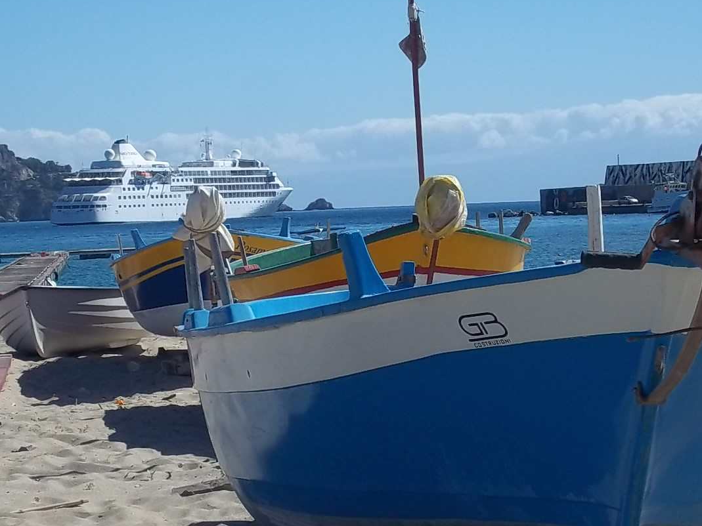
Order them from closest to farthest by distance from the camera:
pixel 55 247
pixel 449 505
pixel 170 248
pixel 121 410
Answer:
pixel 449 505 < pixel 121 410 < pixel 170 248 < pixel 55 247

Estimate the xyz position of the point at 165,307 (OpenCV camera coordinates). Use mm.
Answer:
(-1901, 453, 10708)

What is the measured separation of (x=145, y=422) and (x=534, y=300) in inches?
205

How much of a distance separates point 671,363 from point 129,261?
28.7ft

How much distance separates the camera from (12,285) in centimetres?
2341

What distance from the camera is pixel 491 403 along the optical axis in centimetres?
317

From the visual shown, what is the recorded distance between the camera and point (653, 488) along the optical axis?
3.09 meters

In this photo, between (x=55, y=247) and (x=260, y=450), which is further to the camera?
(x=55, y=247)

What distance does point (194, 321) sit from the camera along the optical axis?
15.6ft

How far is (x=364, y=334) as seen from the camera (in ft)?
11.1

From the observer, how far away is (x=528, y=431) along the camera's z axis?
314 cm

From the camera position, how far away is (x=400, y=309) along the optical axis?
128 inches

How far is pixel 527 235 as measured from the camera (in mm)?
56575

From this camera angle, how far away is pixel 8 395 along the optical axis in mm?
8636

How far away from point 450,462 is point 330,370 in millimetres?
519

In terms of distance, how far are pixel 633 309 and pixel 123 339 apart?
949cm

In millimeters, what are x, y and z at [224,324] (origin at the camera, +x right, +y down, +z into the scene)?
(-497, 244, 4130)

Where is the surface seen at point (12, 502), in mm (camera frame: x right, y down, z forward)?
(-1817, 1290, 5573)

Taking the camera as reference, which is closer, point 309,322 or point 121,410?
point 309,322

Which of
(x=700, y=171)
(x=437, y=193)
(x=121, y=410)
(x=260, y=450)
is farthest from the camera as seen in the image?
(x=121, y=410)

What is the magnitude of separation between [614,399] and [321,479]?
1278mm

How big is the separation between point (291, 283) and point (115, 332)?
4286mm

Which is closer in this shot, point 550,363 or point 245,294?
point 550,363
